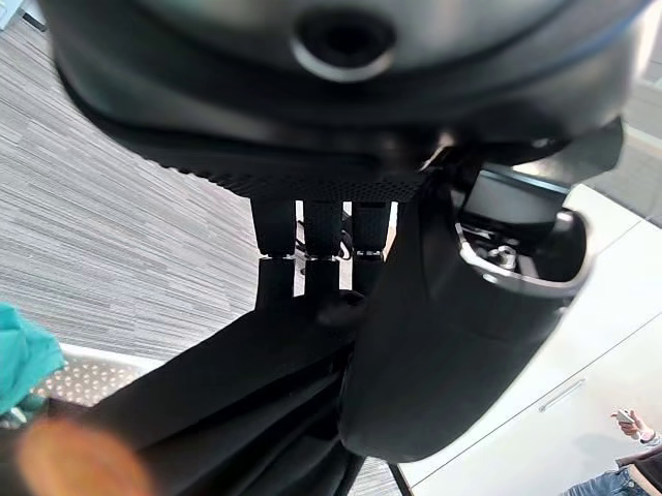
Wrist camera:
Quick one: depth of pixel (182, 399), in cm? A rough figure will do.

10

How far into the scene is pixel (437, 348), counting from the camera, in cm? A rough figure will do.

7

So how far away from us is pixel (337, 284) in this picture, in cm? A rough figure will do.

14

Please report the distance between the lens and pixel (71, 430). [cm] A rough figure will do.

10

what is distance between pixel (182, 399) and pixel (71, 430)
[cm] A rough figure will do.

4

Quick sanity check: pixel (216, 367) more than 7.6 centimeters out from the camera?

yes

